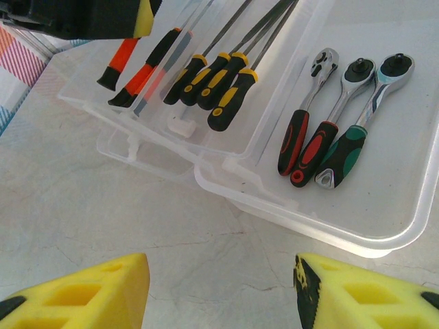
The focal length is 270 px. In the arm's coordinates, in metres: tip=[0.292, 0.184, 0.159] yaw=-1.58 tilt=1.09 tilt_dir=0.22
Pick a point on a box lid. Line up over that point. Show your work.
Box lid: pixel (144, 147)
Where the gripper would land: (297, 307)
Error right in the image: about -0.174 m
Error up in the image: about 0.204 m
Image right, in the arm's axes = (cos(yaw), sin(yaw)) = (cos(-1.58), sin(-1.58)) = (-0.009, -1.000)
Image up, in the arm's axes = (-sin(yaw), cos(yaw)) = (1.000, -0.009)
Move = error right * image right + error up * image up = -0.174 * (-0.009, -1.000) + 0.204 * (1.000, -0.009) = (0.206, 0.172) m
Target = tip + move = (0.292, 0.184) + (0.206, 0.172) = (0.498, 0.356) m
Distance to move = sqrt(0.206^2 + 0.172^2) = 0.268 m
Already lined up (within 0.02 m)? 0.268 >= 0.02, so no
